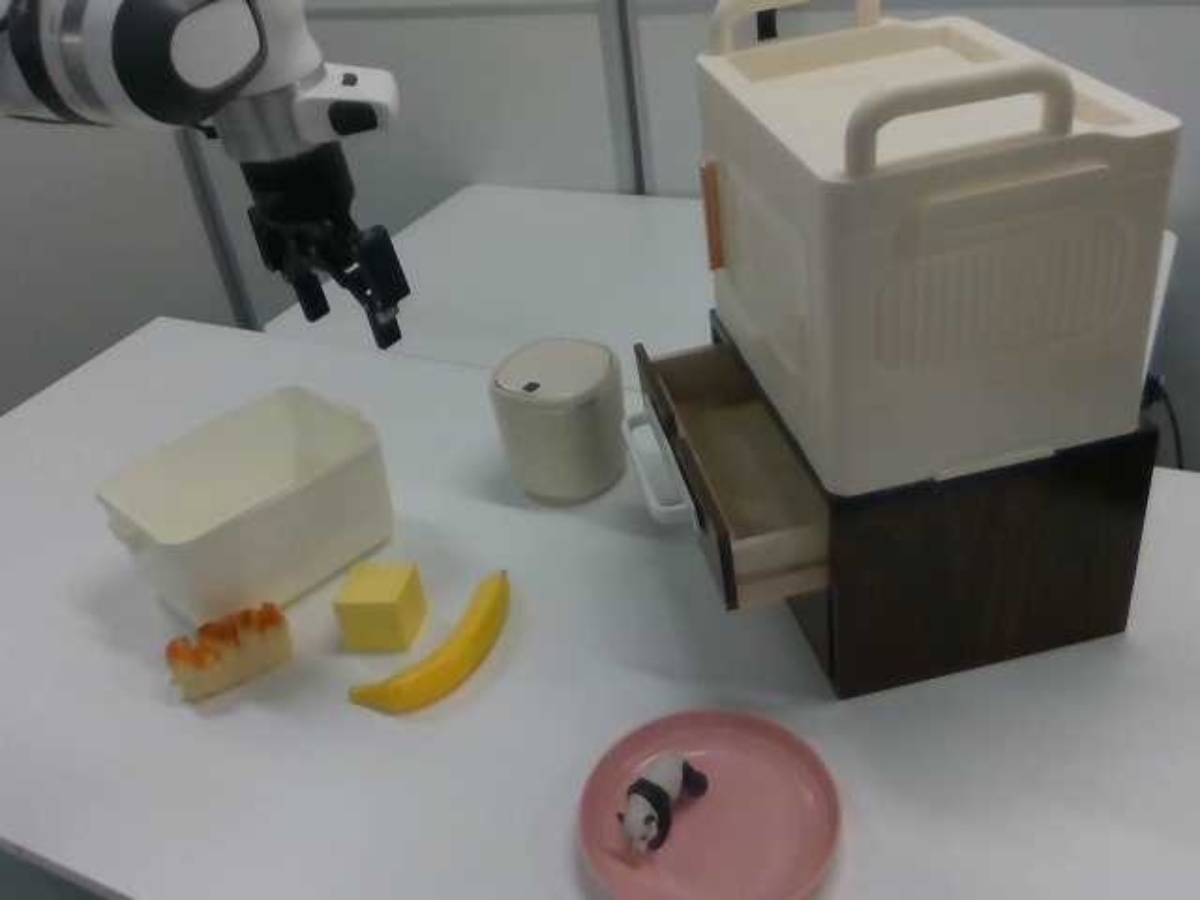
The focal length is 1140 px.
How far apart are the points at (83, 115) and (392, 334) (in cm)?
27.1
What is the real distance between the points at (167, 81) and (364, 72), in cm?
17.9
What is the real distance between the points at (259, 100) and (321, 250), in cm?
12.8
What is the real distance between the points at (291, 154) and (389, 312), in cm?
14.1
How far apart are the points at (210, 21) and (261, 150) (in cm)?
11.7
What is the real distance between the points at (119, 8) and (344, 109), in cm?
16.8
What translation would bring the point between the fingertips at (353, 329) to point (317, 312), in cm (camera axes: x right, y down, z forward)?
-3.5, -1.7, 2.1
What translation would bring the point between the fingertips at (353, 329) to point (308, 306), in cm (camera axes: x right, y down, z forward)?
-4.0, -2.0, 1.2
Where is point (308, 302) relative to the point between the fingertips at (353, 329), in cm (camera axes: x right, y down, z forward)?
-4.0, -2.3, 1.1
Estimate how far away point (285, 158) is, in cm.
81.8
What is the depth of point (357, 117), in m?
0.80
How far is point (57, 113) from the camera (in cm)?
73.4
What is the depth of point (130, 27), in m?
0.67
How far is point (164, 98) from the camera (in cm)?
69.0
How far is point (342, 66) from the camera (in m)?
0.83
